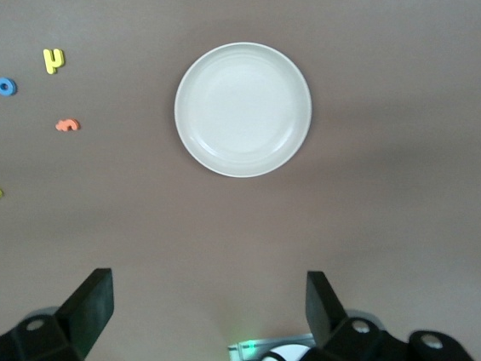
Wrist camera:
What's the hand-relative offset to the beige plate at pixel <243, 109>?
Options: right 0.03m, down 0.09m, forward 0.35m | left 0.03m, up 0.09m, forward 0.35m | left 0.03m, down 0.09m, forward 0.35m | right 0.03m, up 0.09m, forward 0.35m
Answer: right 0.03m, up 0.09m, forward 0.35m
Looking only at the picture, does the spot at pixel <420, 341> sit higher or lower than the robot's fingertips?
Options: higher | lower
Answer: lower
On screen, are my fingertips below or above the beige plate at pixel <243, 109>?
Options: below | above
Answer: below
